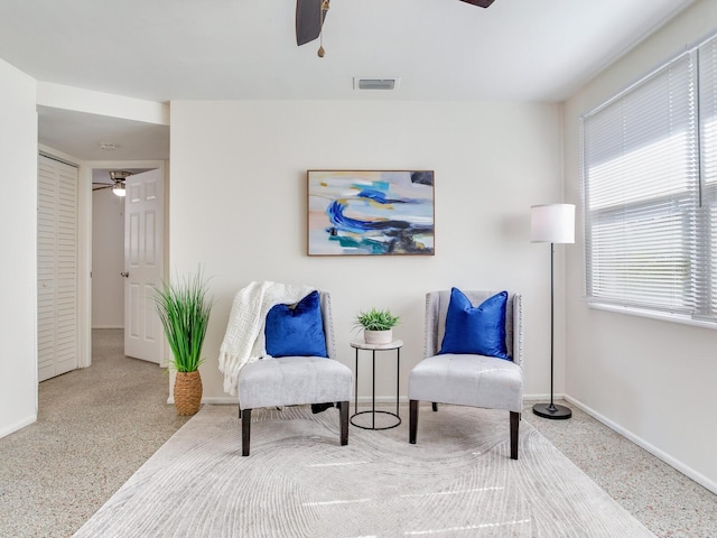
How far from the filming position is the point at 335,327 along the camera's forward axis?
3504mm

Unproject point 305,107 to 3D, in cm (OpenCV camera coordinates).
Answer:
(-42, -127, 351)

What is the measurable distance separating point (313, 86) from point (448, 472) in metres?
2.67

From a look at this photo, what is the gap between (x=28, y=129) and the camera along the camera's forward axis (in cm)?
309

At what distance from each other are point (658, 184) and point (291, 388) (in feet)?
7.71

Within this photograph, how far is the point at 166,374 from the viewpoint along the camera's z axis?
4336mm

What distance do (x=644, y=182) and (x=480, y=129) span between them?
4.32 feet

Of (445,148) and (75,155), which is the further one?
(75,155)

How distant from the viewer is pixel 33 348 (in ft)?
10.4

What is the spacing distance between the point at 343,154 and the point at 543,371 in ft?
7.65

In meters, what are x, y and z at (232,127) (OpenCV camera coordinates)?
(-0.98, -1.11, 3.50)

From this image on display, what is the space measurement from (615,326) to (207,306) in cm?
288

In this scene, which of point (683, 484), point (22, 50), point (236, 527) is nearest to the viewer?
point (236, 527)

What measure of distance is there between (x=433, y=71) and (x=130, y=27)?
1.82m

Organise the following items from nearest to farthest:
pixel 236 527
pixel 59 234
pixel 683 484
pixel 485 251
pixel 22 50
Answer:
pixel 236 527, pixel 683 484, pixel 22 50, pixel 485 251, pixel 59 234

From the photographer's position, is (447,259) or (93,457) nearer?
(93,457)

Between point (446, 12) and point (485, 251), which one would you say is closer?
point (446, 12)

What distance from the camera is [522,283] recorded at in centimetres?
353

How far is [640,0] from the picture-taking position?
2182 millimetres

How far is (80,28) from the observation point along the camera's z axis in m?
2.45

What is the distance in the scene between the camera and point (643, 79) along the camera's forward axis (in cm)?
257

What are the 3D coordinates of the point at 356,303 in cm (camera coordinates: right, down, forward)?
(-1, 27, 351)

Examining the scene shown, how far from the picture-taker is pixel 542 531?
1.77 m
